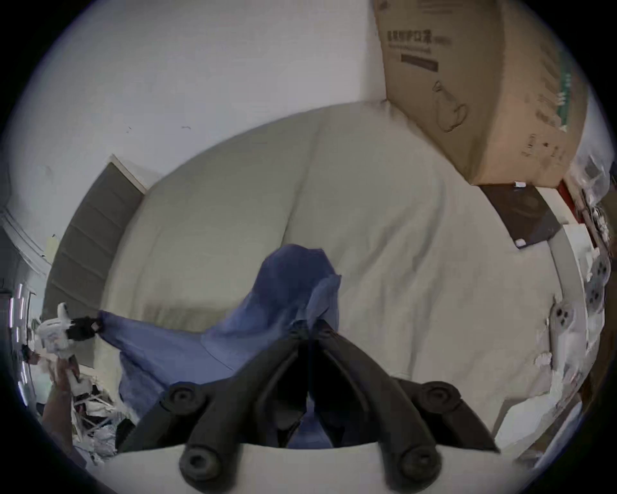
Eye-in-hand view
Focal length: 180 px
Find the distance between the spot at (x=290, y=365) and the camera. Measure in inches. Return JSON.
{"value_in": 2.7}
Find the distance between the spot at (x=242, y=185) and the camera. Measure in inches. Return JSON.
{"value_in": 17.7}
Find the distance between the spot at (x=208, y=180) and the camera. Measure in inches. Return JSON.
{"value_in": 21.1}
